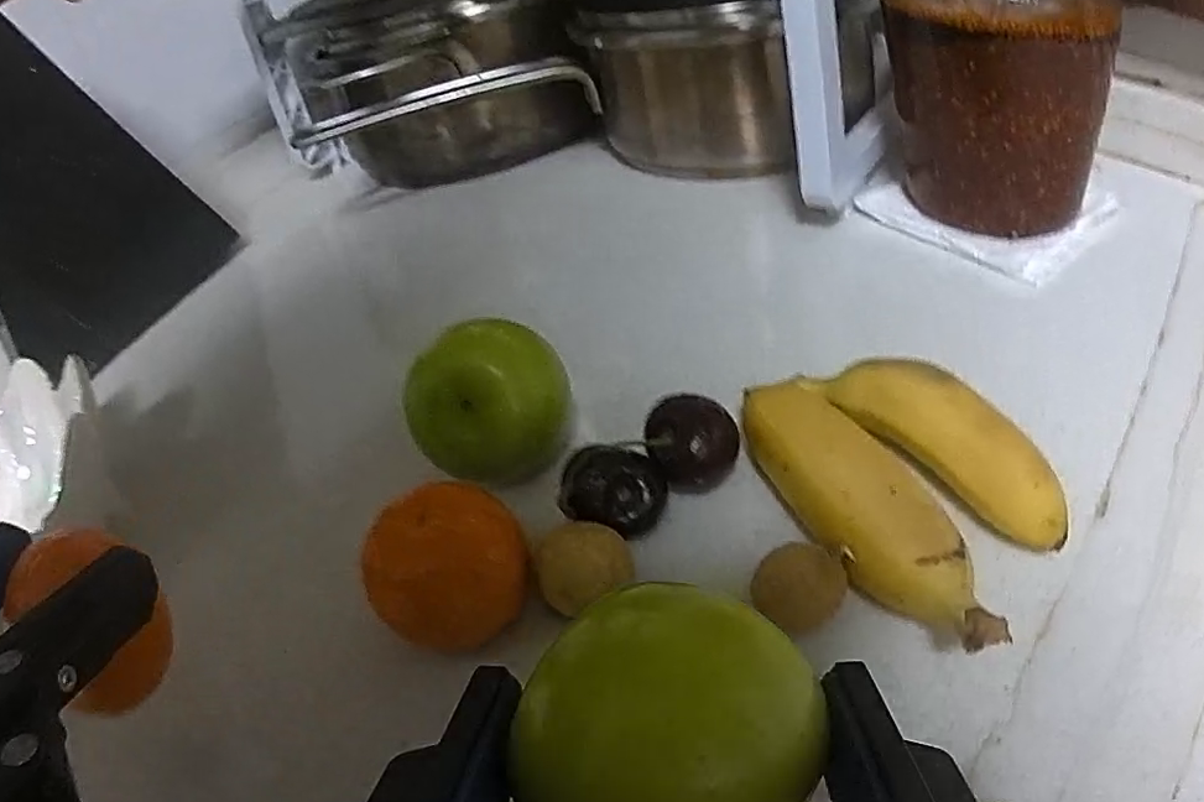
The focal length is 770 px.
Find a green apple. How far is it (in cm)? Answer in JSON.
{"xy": [488, 386], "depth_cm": 21.2}
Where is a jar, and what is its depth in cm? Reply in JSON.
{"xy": [1004, 17], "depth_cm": 21.8}
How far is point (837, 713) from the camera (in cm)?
10.2
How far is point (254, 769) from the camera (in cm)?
18.1
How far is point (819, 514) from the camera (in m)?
0.19
